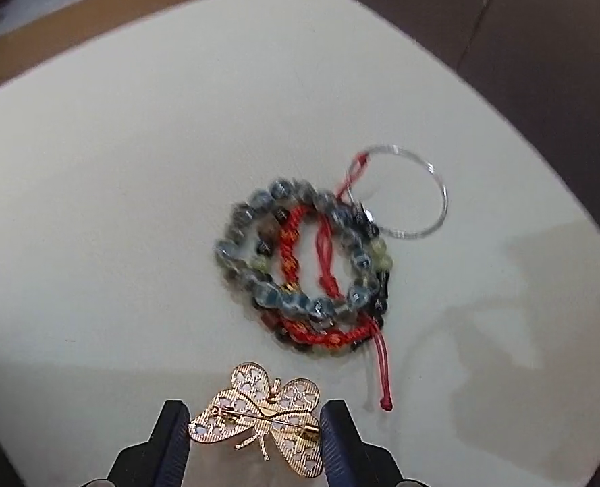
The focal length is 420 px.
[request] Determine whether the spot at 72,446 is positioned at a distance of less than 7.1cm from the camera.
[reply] No
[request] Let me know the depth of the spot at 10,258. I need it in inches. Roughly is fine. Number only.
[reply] 6
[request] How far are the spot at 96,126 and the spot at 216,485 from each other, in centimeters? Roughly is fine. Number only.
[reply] 18
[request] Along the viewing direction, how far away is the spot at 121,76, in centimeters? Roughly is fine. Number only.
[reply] 21
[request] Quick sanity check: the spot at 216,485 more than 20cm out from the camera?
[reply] No
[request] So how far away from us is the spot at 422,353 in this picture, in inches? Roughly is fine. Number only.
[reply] 6
